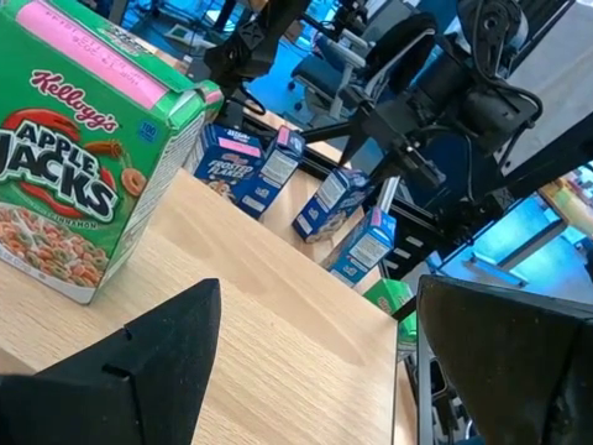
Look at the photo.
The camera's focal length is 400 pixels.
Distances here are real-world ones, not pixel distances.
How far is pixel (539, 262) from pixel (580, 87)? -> About 151.4 cm apart.
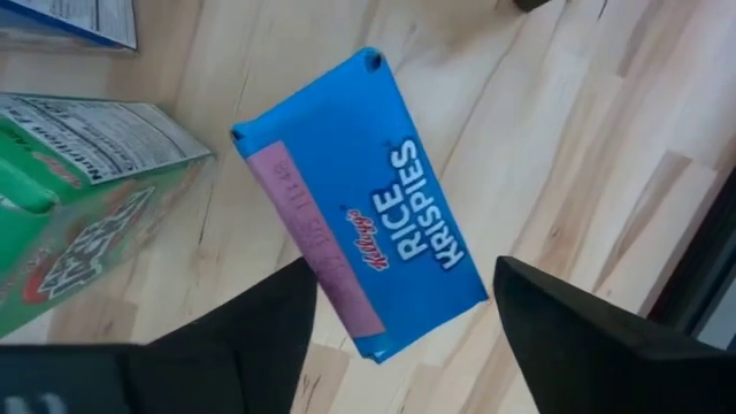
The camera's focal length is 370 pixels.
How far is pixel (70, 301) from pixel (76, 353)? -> About 22.9 cm apart.
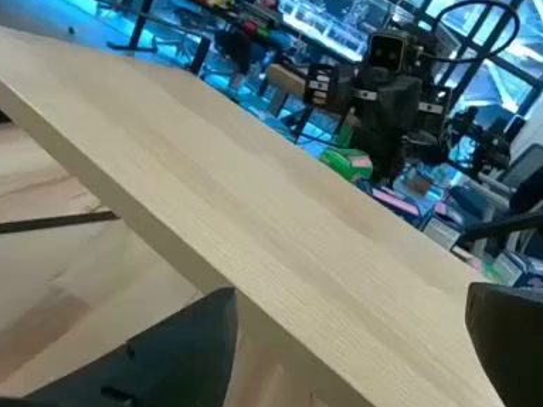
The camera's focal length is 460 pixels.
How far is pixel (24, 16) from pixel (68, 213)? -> About 299.3 cm apart.
